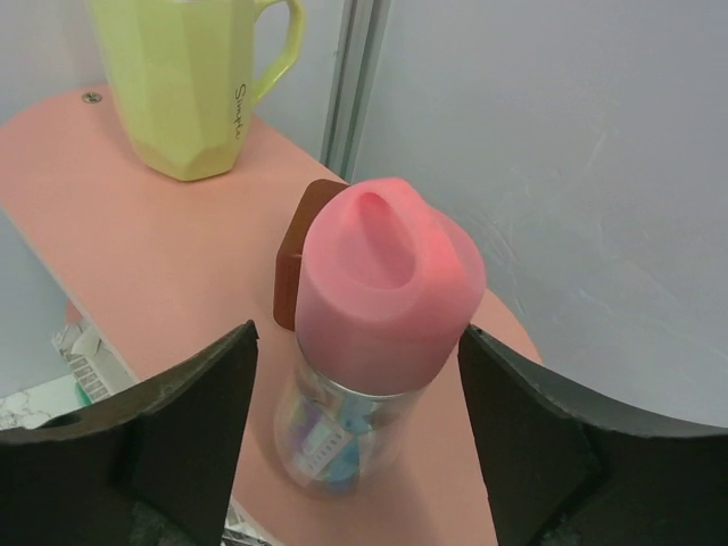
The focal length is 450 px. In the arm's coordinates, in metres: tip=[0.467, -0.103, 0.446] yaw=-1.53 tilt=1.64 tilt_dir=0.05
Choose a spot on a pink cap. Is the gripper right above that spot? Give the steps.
Pink cap: pixel (393, 284)
Going straight down, the gripper lands at: (331, 424)
Gap right in the image ≈ -0.001 m
Gap up in the image ≈ -0.029 m (as if seen from straight overhead; perspective puts the point's pixel above the landing spot)
Image right, in the arm's axes = (cos(yaw), sin(yaw)) = (cos(-1.53), sin(-1.53)) = (0.041, -0.999)
Image up, in the arm's axes = (-sin(yaw), cos(yaw)) = (0.999, 0.041)
Move = gap right × image right + gap up × image up = -0.001 × (0.041, -0.999) + (-0.029) × (0.999, 0.041) = (-0.029, 0.000) m
New position = tip + move = (0.467, -0.103) + (-0.029, 0.000) = (0.438, -0.103) m
Length of the move = √((-0.029)² + 0.000²) = 0.029 m
Lined up (within 0.02 m)? 0.029 ≥ 0.02, so no
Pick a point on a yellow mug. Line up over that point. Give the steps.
Yellow mug: pixel (178, 56)
Going straight down, the gripper lands at: (331, 424)
Gap right in the image ≈ -0.092 m
Gap up in the image ≈ 0.134 m
Image right, in the arm's axes = (cos(yaw), sin(yaw)) = (cos(-1.53), sin(-1.53)) = (0.041, -0.999)
Image up, in the arm's axes = (-sin(yaw), cos(yaw)) = (0.999, 0.041)
Move = gap right × image right + gap up × image up = -0.092 × (0.041, -0.999) + 0.134 × (0.999, 0.041) = (0.130, 0.097) m
New position = tip + move = (0.467, -0.103) + (0.130, 0.097) = (0.597, -0.006) m
Length of the move = √(0.130² + 0.097²) = 0.162 m
Lined up already (within 0.02 m)? 0.162 ≥ 0.02, so no
